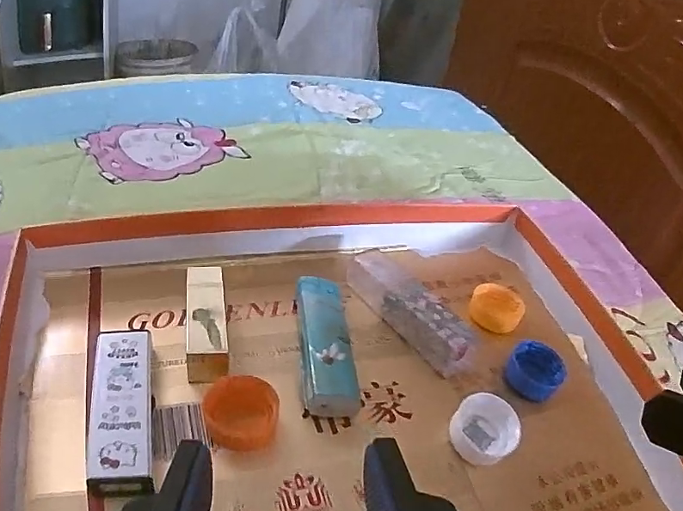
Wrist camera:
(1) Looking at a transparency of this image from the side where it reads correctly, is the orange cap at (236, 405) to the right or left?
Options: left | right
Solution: left
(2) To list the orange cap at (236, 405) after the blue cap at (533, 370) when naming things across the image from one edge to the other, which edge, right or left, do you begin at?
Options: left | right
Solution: right
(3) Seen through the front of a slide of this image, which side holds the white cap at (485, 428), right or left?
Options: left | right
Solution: right
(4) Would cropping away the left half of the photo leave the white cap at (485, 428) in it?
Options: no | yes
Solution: yes
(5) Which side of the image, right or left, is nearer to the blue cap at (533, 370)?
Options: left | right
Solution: right
